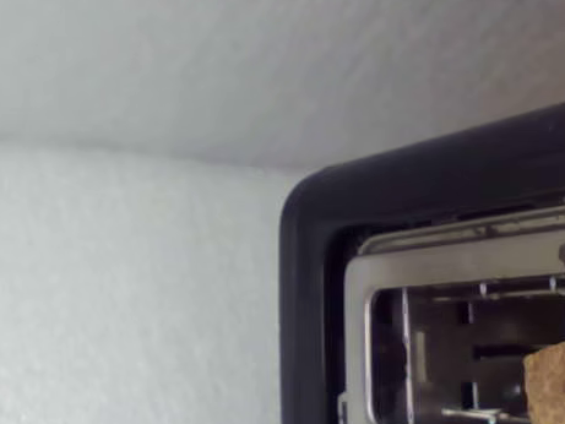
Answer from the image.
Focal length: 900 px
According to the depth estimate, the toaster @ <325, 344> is 14.9 in from the camera.
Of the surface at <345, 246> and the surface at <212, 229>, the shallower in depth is the surface at <345, 246>.
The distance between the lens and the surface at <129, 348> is 19.0 in.
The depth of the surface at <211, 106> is 20.5 in.
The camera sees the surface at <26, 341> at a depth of 17.9 in.
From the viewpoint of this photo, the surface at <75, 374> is 18.0 in away.
